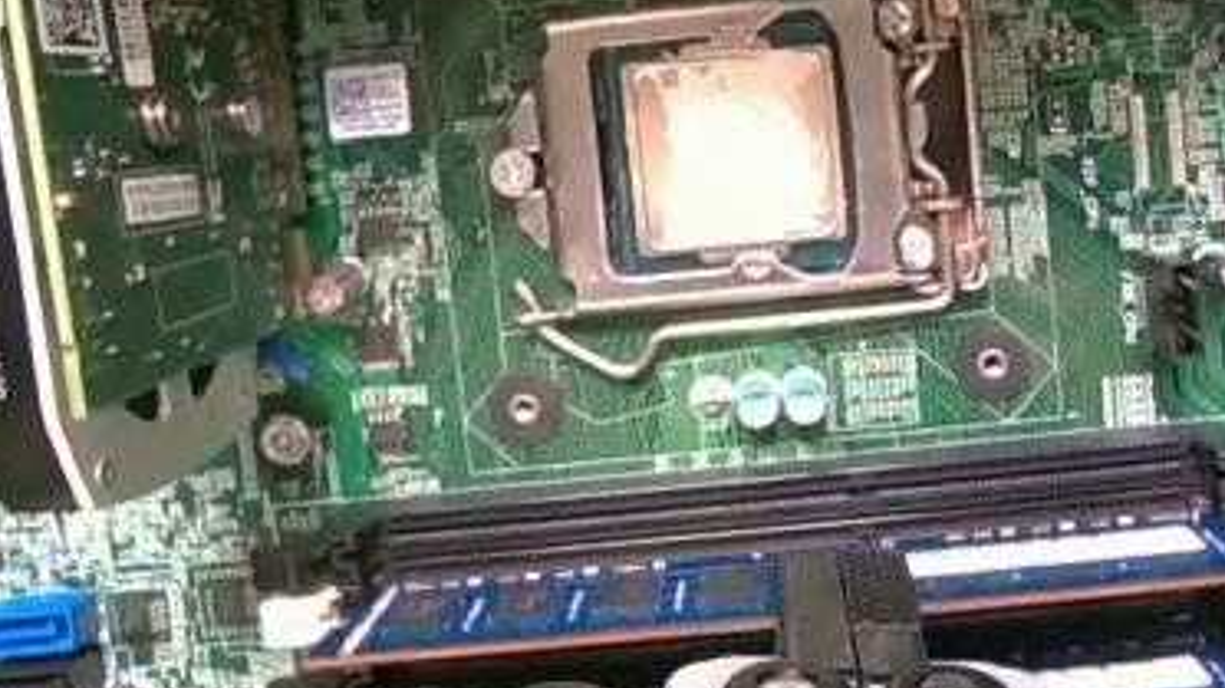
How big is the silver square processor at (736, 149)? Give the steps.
Real size ≈ 3.3 cm
Edges: (632, 160), (841, 138)
Apparent size = sqrt((841 - 632)^2 + (160 - 138)^2) = 210 px
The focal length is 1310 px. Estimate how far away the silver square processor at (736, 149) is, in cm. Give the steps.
Depth = focal length * real size / apparent size = 1310 * 3.3 / 210 = 20.6 cm
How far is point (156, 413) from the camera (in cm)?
16.1
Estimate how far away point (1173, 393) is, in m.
0.208
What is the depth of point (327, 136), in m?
0.207
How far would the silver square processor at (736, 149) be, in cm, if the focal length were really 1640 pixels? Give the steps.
Depth = focal length * real size / apparent size = 1640 * 3.3 / 210 = 25.8 cm
